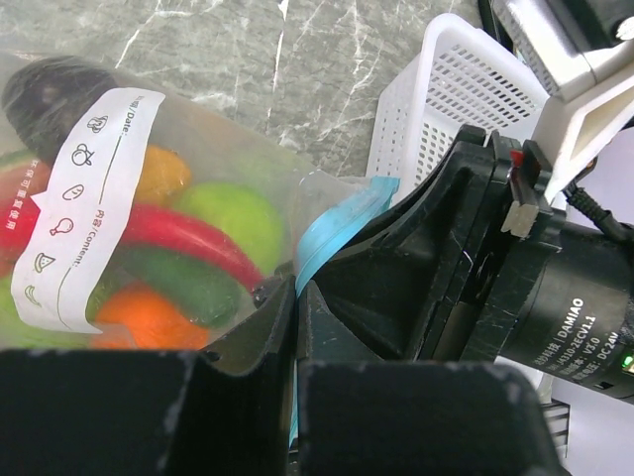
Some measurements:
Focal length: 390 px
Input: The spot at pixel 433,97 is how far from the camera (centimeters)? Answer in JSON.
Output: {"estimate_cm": 42.9}
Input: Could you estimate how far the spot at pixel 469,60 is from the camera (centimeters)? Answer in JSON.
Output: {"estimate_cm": 36.6}
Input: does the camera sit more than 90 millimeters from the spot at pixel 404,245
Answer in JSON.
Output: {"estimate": true}
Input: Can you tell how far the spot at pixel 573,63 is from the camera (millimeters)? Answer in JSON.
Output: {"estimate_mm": 108}
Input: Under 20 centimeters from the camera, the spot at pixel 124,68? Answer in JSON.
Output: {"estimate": false}
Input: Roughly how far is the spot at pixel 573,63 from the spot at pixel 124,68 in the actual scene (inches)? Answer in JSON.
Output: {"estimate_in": 11.9}
